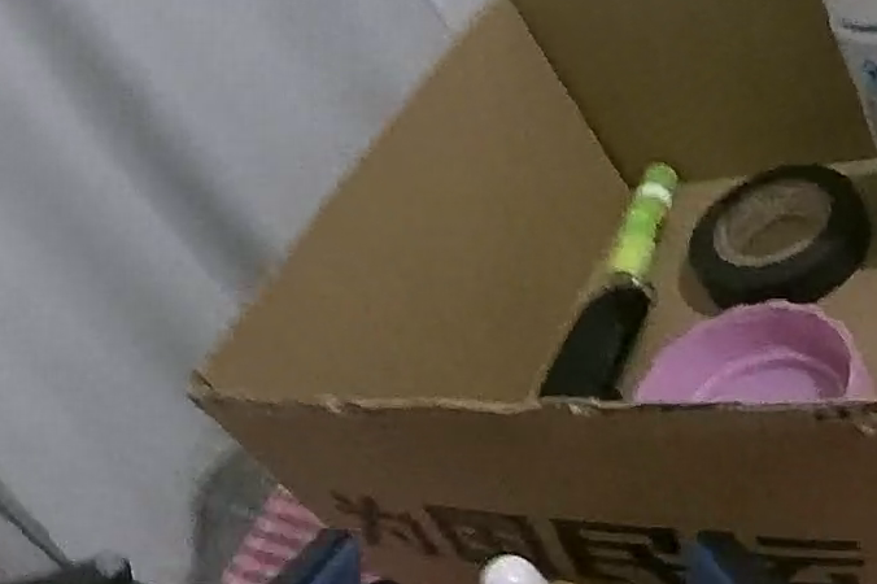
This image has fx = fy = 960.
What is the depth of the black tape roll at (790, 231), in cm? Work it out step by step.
True span ≈ 6.7 cm
Edge pixels: (701, 280), (860, 201)
Apparent span = √((860 − 701)² + (280 − 201)²) = 178 px
Depth = focal length × true span / apparent span = 960 × 6.7 / 178 = 36.1 cm
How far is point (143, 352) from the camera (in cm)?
122.0
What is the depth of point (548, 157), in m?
0.398
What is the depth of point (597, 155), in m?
0.421
